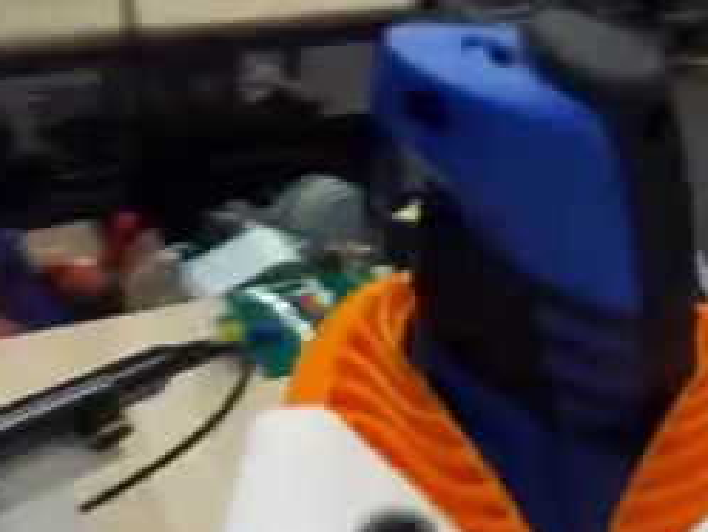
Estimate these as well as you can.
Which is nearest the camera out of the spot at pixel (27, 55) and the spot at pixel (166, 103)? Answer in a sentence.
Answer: Comparing the spot at pixel (27, 55) with the spot at pixel (166, 103), the nearer to the camera is the spot at pixel (27, 55).
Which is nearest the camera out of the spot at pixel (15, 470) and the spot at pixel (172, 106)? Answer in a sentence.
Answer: Comparing the spot at pixel (15, 470) with the spot at pixel (172, 106), the nearer to the camera is the spot at pixel (15, 470).
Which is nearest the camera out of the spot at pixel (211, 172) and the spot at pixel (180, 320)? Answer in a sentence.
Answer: Comparing the spot at pixel (211, 172) with the spot at pixel (180, 320), the nearer to the camera is the spot at pixel (180, 320).
